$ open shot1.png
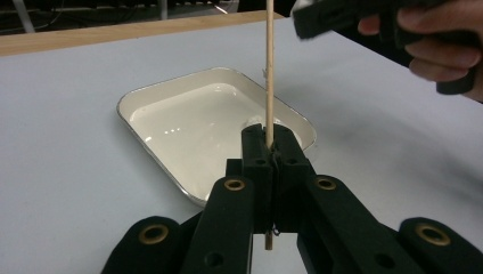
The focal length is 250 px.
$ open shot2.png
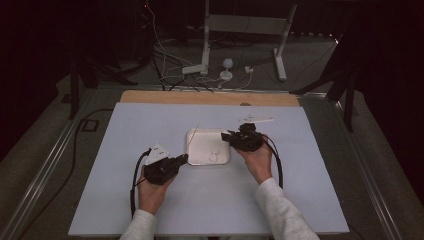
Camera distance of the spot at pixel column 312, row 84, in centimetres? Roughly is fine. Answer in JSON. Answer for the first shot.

{"estimate_cm": 35}

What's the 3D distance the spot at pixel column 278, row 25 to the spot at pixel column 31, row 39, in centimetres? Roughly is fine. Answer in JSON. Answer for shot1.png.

{"estimate_cm": 41}

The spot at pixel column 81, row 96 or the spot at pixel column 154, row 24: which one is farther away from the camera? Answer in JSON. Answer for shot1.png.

{"estimate": "spot at pixel column 154, row 24"}

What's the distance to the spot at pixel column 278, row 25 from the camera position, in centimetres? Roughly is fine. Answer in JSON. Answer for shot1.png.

{"estimate_cm": 50}

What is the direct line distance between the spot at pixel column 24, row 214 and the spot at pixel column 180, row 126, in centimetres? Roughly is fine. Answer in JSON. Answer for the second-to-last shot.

{"estimate_cm": 13}

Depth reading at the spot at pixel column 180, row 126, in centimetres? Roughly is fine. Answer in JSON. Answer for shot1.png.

{"estimate_cm": 24}

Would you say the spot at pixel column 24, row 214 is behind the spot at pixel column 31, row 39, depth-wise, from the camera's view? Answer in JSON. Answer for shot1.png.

{"estimate": false}

